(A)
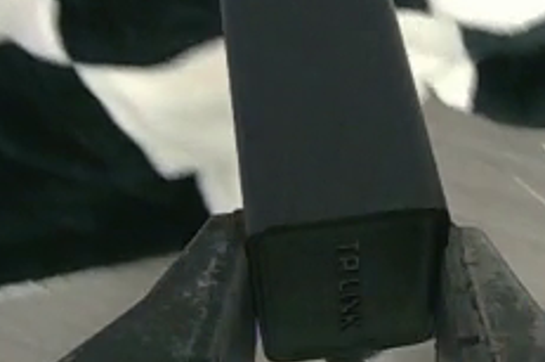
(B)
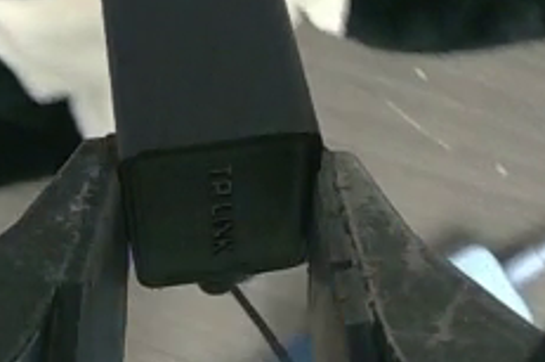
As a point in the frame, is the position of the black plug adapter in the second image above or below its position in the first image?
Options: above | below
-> above
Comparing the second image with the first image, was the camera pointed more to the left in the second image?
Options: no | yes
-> no
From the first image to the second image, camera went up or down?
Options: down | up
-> down
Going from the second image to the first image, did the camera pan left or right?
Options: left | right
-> left
